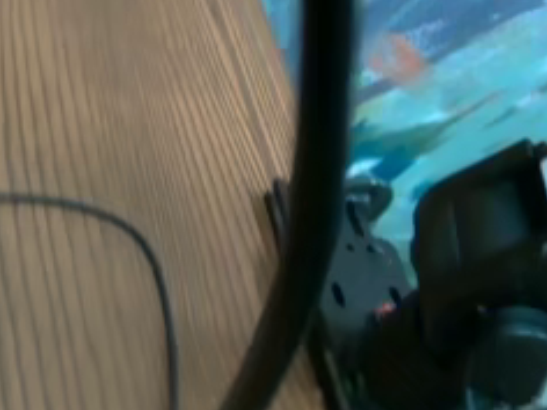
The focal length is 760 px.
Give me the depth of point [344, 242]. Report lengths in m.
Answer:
about 0.492 metres
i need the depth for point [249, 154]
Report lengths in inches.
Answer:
about 21.6 inches
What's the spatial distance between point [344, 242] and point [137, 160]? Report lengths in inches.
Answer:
about 5.5 inches
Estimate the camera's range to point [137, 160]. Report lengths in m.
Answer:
about 0.495 metres
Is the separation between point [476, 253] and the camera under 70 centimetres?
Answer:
yes
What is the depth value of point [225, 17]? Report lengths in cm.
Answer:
about 64.6 centimetres
